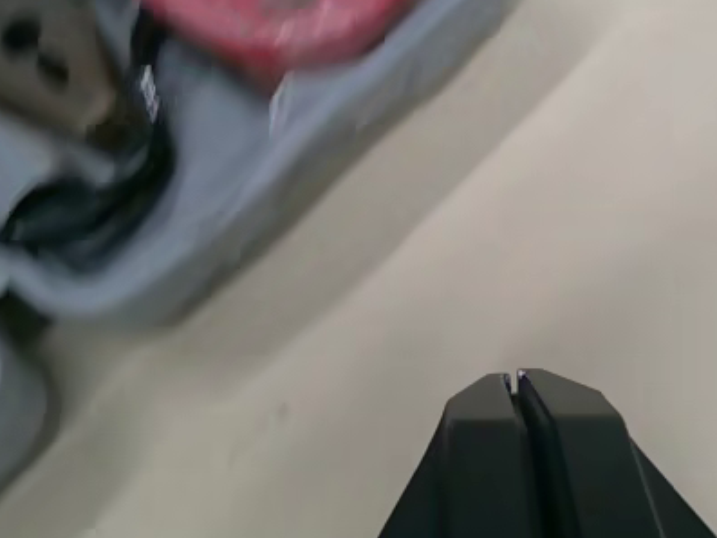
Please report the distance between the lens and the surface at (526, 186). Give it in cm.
Roughly 13.8 cm from the viewpoint.
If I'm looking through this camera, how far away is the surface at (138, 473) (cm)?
It's roughly 13.2 cm from the lens.
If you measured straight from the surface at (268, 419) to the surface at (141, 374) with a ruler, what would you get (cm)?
About 2.6 cm, straight-line.
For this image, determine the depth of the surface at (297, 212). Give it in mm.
Close to 144 mm.
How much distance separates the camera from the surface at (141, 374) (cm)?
Depth: 13.8 cm.
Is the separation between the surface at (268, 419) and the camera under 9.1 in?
Yes.
